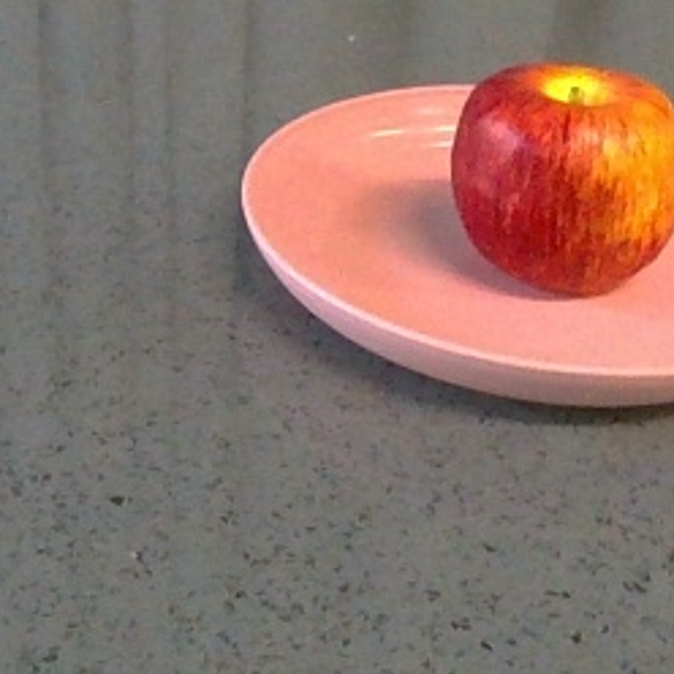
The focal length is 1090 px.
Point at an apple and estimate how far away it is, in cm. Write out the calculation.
Pixel: (569, 172)
Endpoints: (569, 66), (569, 297)
Span in pixels = 297 − 66 = 231 px
Actual span ≈ 7.1 cm
Depth = focal length × actual span ÷ span in pixels = 1090 × 7.1 ÷ 231 = 33.5 cm
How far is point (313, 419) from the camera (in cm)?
29.7
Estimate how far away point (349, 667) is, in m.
0.23
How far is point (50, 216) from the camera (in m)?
0.40
